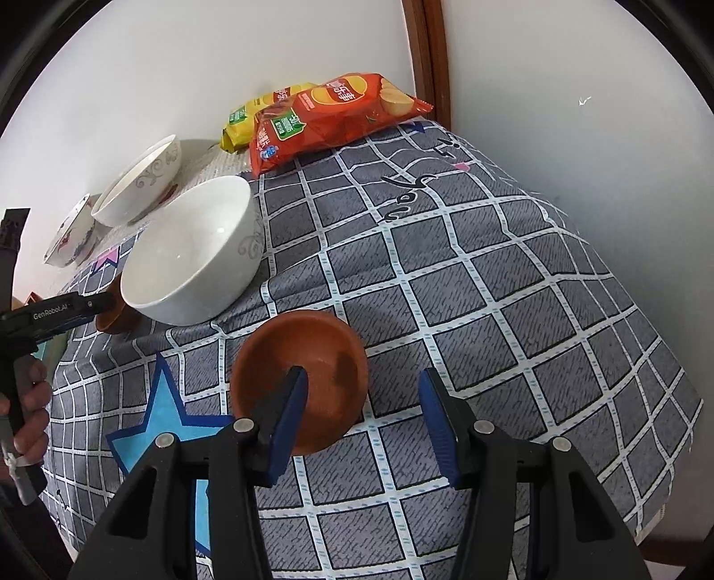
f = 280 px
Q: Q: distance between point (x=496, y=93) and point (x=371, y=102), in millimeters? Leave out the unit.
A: 212
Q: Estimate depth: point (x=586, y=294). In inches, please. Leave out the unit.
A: 5.3
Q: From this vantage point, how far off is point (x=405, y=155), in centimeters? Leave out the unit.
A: 23.6
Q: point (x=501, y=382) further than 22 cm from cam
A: No.
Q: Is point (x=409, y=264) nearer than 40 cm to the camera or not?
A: Yes.
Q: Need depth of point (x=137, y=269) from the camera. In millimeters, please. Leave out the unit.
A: 163
